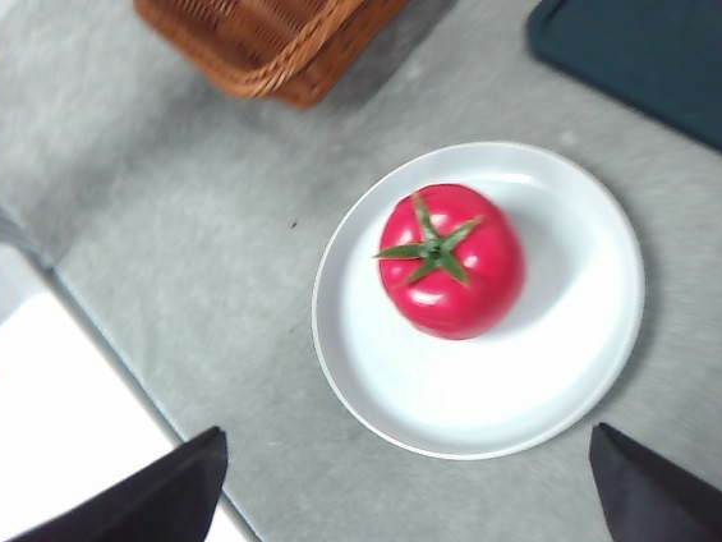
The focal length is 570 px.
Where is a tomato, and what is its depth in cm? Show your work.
Pixel: (451, 256)
Opposite edges: (413, 193), (486, 329)
Size in the image = √((486 − 413)² + (329 − 193)²) = 154 px
True size ≈ 7.9 cm
Distance from the camera = focal length × true size ÷ size in the image = 570 × 7.9 ÷ 154 = 29.2 cm
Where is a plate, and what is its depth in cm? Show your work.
Pixel: (491, 395)
Opposite edges: (313, 300), (643, 300)
Size in the image = 643 − 313 = 330 px
True size ≈ 18.6 cm
Distance from the camera = focal length × true size ÷ size in the image = 570 × 18.6 ÷ 330 = 32.1 cm
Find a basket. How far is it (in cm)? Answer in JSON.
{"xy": [247, 31], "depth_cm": 47.0}
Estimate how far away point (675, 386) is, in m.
0.286
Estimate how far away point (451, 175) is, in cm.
35.8
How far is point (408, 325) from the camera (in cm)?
34.2
